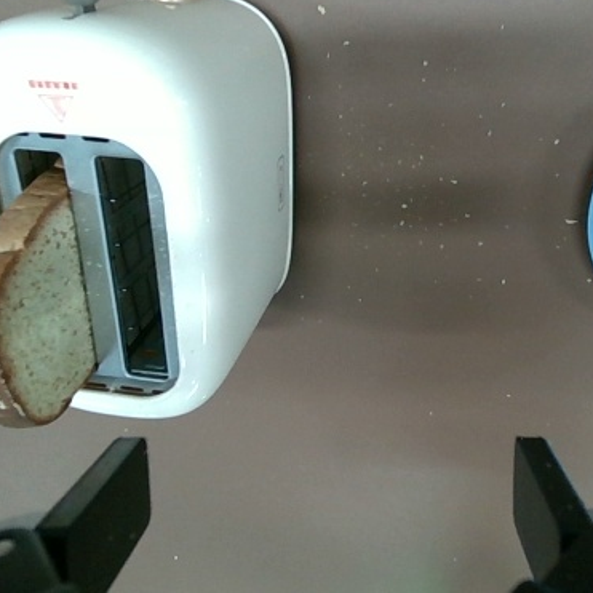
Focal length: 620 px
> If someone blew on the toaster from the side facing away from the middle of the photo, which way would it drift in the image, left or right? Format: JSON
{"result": "right"}
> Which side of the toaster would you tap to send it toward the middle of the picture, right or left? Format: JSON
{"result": "left"}
